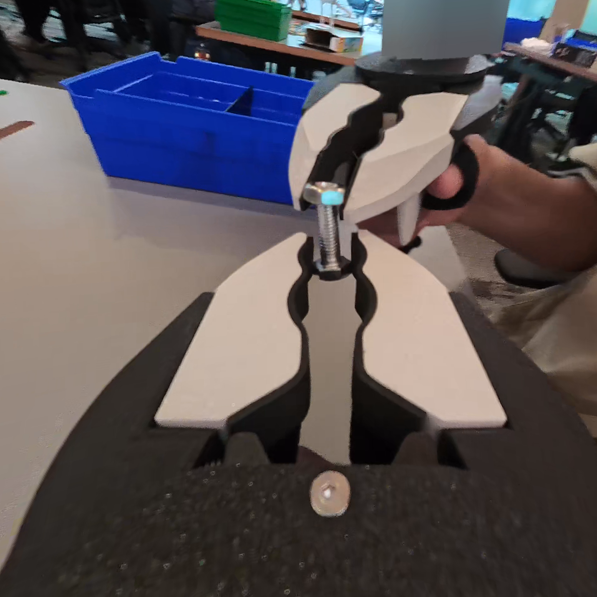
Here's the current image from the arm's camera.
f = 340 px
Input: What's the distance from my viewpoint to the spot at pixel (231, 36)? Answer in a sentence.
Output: Measured from the camera, the spot at pixel (231, 36) is 1.352 meters away.
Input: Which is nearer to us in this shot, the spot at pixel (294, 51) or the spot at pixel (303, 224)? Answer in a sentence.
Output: The spot at pixel (294, 51) and the spot at pixel (303, 224) differ in depth, and the closer of them is the spot at pixel (303, 224).
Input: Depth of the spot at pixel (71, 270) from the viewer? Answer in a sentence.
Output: The spot at pixel (71, 270) has a depth from the camera of 0.304 meters.
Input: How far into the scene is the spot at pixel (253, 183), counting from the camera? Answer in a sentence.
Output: The picture puts the spot at pixel (253, 183) at a depth of 0.393 meters.
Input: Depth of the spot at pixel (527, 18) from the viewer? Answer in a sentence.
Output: The range from the camera to the spot at pixel (527, 18) is 3.791 meters.
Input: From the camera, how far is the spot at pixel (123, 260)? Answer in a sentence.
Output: Measured from the camera, the spot at pixel (123, 260) is 0.317 meters away.
